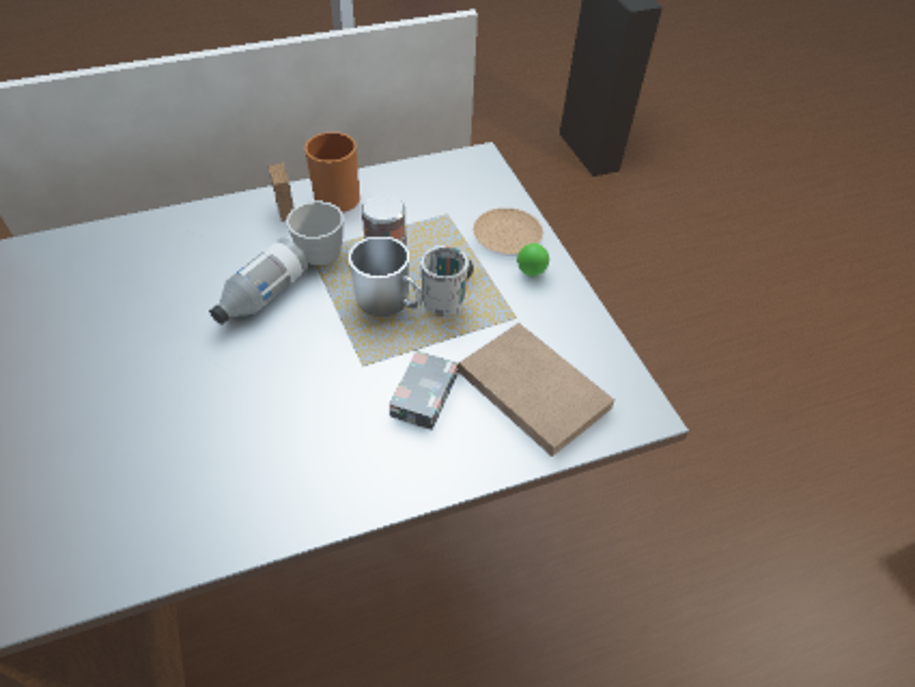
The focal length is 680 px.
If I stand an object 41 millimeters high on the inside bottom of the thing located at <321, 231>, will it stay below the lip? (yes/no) yes
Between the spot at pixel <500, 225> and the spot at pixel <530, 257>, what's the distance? 154 millimeters
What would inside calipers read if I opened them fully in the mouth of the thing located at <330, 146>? 84 millimeters
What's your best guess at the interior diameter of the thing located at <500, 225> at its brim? 123 millimeters
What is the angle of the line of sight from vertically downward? 41°
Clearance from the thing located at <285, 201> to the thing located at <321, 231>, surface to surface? 59 millimeters
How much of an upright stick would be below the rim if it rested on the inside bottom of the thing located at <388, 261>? 91 millimeters
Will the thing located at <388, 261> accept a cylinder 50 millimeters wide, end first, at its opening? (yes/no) yes
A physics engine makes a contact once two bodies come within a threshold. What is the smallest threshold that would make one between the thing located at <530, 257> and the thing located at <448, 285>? 109 millimeters
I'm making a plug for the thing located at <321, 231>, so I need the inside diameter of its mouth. 91 millimeters
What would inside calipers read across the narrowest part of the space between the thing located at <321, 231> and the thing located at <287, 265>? 12 millimeters
